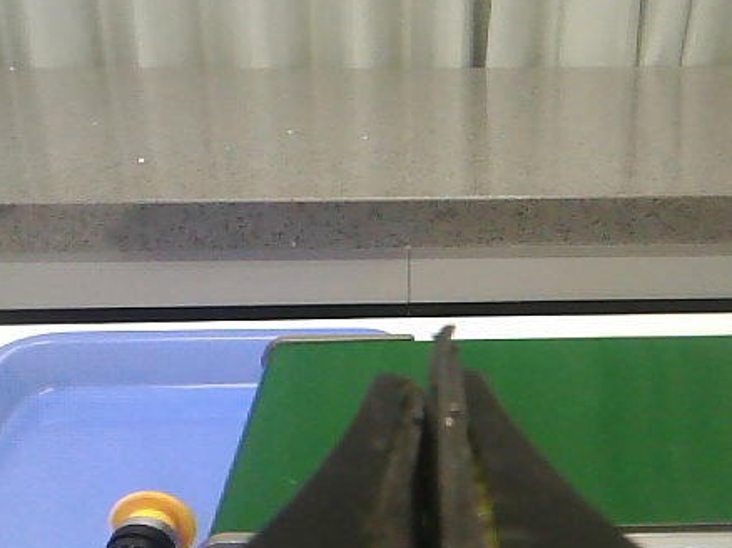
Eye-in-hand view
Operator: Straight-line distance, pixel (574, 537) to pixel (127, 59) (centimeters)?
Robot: 106.0
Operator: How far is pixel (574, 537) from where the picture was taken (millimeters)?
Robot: 70
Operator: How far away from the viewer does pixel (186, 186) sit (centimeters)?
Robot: 59.9
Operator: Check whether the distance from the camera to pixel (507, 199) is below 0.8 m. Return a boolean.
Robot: true
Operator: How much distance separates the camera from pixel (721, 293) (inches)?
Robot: 23.4
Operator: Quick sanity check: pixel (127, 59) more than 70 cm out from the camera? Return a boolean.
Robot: true
